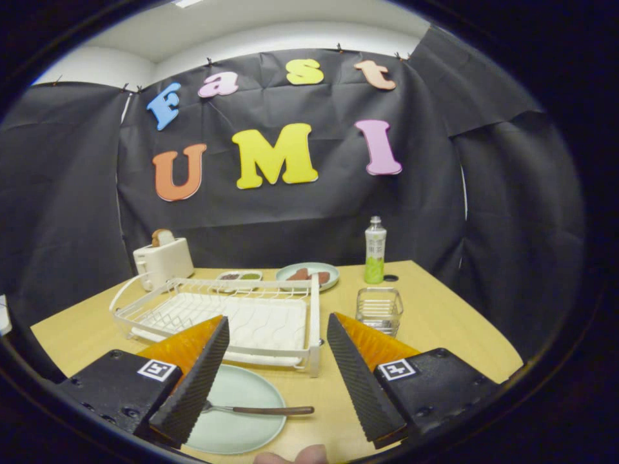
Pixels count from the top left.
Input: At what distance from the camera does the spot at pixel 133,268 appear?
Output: 35.0 inches from the camera.
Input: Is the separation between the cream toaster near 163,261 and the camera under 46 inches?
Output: yes
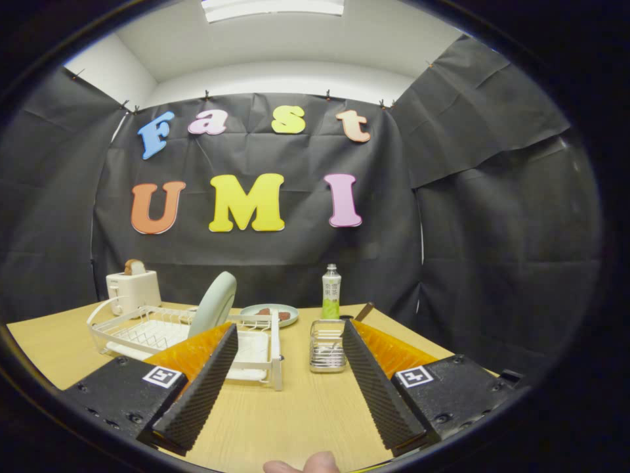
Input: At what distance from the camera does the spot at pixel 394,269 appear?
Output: 39.2 inches from the camera.
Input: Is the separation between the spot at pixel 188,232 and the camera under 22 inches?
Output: no
